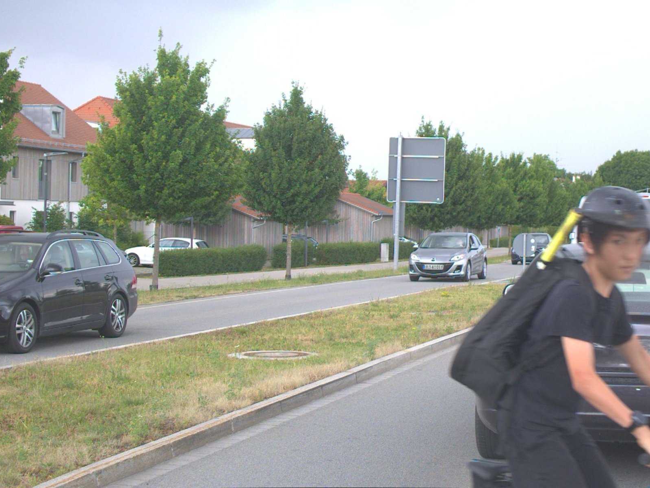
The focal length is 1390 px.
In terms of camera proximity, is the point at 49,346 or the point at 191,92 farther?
the point at 191,92

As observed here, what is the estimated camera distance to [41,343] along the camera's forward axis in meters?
16.6

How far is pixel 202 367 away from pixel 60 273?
12.2 feet

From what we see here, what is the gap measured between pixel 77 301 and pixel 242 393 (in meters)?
6.71

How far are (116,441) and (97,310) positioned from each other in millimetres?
9022

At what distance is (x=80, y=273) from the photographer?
17441 mm

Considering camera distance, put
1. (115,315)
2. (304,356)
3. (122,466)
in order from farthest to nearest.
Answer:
(115,315), (304,356), (122,466)

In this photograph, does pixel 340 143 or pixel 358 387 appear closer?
pixel 358 387

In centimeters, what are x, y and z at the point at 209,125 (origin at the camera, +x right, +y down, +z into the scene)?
(-316, -321, 3799)

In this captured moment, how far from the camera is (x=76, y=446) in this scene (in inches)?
355

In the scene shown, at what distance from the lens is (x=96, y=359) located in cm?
1475

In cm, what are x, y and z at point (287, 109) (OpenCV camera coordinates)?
(-138, -493, 5125)

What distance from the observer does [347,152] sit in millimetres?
50310

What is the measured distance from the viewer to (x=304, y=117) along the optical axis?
50.5 m

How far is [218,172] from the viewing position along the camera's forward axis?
125ft

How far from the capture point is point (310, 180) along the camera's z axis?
4931cm

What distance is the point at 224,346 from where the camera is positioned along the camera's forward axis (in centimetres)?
1680

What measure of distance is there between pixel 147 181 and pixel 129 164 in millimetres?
805

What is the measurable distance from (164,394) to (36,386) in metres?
1.23

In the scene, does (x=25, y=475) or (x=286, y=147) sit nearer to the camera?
(x=25, y=475)

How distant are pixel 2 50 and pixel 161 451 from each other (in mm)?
20274

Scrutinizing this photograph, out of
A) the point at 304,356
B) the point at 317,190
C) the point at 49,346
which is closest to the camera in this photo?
the point at 304,356

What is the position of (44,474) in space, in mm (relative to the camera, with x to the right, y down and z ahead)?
(-1643, 1337, 8155)
